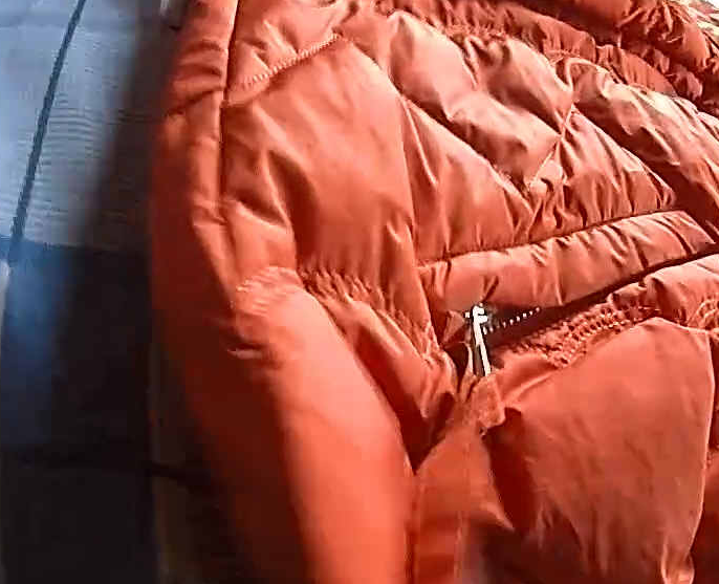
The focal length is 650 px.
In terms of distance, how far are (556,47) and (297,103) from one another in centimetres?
14.4

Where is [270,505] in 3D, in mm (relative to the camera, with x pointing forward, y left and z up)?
(95, 14, -32)

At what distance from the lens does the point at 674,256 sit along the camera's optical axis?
18.0 centimetres

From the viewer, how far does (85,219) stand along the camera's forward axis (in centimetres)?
14.1

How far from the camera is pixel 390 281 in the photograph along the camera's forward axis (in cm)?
13.2

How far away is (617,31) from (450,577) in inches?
10.35

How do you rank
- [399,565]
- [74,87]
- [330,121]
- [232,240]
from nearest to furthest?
[399,565], [232,240], [330,121], [74,87]

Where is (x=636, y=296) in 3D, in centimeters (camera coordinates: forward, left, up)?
(16.6, -7.5, 0.1)

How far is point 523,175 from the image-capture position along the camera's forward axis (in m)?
0.172

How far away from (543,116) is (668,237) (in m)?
0.053

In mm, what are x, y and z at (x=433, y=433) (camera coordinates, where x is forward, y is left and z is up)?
(123, -14, -27)

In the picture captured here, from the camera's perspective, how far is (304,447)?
9.6cm

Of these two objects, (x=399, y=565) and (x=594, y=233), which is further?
(x=594, y=233)

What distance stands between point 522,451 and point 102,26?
178 mm

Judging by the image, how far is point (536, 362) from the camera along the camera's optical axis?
0.141 m

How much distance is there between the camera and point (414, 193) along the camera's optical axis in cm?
14.9

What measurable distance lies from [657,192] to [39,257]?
7.16 inches

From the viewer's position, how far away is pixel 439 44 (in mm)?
194

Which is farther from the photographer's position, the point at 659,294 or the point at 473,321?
the point at 659,294

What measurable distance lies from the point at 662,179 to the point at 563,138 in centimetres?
4.2

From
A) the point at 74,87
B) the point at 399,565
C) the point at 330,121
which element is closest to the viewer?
the point at 399,565

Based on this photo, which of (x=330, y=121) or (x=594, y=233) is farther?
(x=594, y=233)

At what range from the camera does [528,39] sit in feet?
0.769
